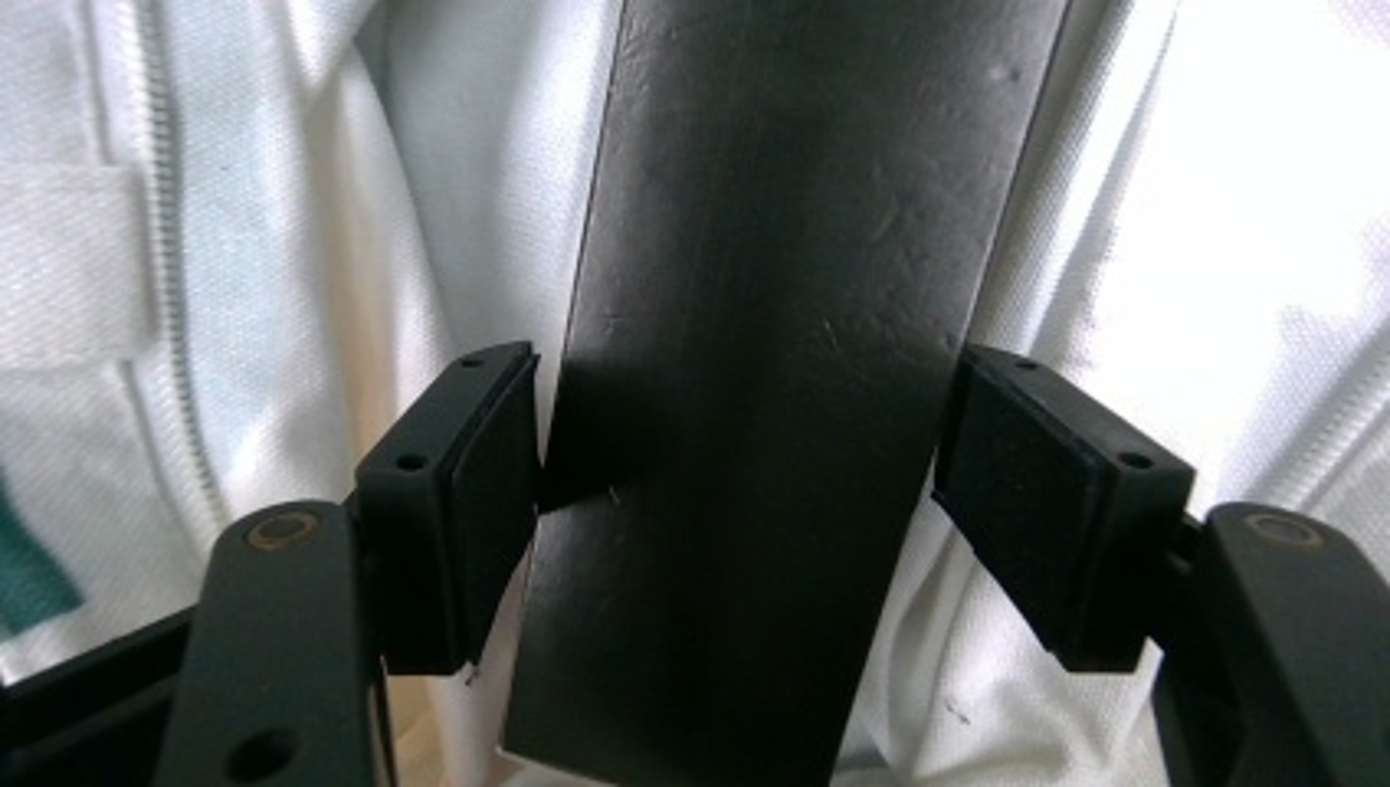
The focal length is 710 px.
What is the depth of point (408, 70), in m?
0.142
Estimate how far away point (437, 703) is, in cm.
12.7
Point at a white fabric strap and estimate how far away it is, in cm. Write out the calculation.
Pixel: (73, 280)
Edges: (75, 168), (75, 362)
Size in the image = 362 - 168 = 194 px
Real size ≈ 2.3 cm
Depth = focal length · real size / size in the image = 710 · 2.3 / 194 = 8.4 cm
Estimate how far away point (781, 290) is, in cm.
8.5
